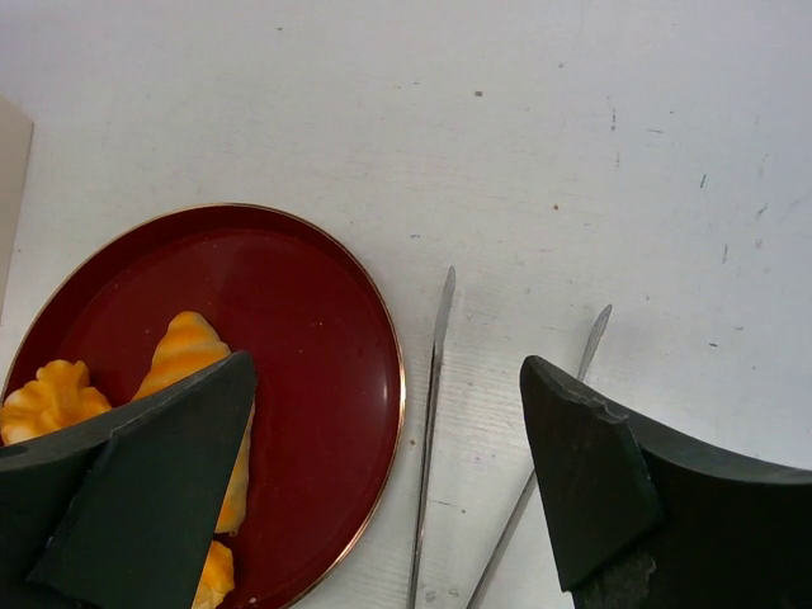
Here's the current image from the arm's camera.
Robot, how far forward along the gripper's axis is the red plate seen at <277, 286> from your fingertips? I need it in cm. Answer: about 17.7 cm
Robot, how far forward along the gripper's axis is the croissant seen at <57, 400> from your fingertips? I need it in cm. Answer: about 8.8 cm
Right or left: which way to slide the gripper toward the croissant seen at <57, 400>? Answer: left
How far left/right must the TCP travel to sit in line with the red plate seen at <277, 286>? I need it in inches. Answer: left: 3.7 in
